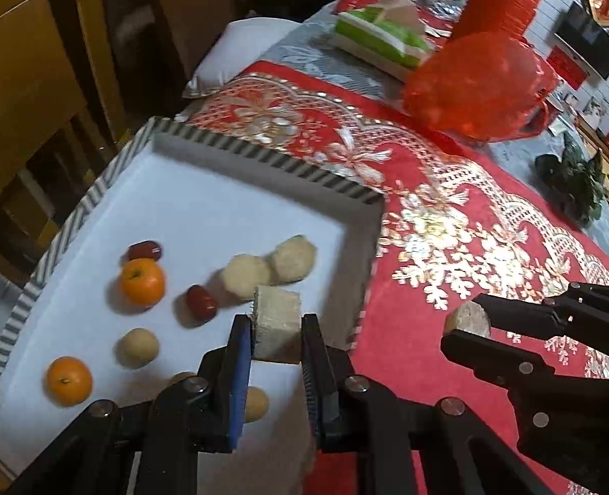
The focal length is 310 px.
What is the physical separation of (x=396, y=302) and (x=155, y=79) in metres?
0.839

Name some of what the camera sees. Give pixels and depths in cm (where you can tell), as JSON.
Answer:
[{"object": "red net bag", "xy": [481, 84]}, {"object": "white tray", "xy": [157, 185], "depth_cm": 25.4}, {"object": "green-and-white tissue pack", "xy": [379, 36], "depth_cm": 39.2}]

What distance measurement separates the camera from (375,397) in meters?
0.074

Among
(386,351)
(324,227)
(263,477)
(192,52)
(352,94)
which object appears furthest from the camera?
(192,52)

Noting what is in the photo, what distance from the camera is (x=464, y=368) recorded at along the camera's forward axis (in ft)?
0.770

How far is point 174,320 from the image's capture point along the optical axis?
20.5 cm

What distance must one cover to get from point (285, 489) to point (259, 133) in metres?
0.321

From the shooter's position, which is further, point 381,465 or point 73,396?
point 73,396

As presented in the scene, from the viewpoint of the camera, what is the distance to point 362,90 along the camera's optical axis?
0.403m

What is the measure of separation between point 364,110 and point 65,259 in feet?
1.197

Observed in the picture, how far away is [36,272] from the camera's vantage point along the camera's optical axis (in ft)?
0.526

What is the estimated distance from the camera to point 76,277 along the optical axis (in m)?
0.199

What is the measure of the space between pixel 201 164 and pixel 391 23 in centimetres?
38.9

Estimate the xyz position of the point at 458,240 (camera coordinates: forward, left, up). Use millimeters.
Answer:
(298, -161, 6)

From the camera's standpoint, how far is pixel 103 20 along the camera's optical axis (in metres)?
0.443

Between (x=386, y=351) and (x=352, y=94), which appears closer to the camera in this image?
(x=386, y=351)

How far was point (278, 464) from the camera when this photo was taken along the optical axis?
0.173 m

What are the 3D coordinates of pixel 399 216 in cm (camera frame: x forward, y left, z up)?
(29.6, -9.3, 3.0)
